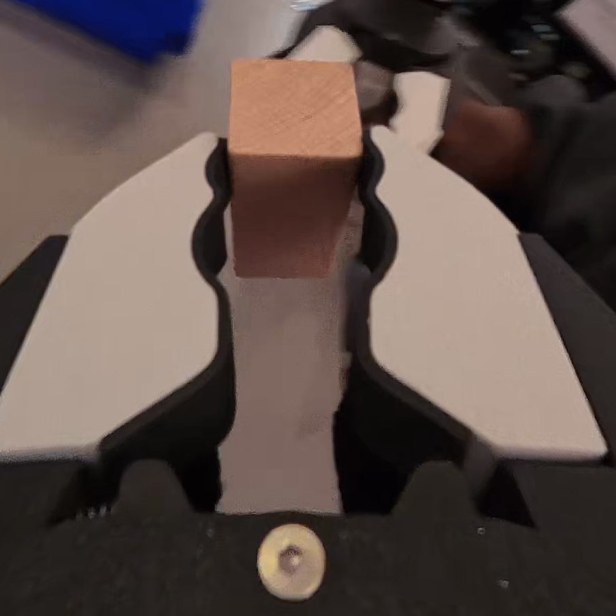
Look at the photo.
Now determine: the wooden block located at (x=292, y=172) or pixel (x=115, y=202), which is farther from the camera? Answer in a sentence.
Of the wooden block located at (x=292, y=172) and pixel (x=115, y=202), the more remote from the camera is the wooden block located at (x=292, y=172).
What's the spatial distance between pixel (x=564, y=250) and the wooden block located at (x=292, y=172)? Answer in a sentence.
Measured in 3D, the distance from pixel (x=564, y=250) to the wooden block located at (x=292, y=172) is 382 mm.
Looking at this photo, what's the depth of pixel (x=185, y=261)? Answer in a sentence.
Pixel (x=185, y=261) lies at roughly 88 mm from the camera.
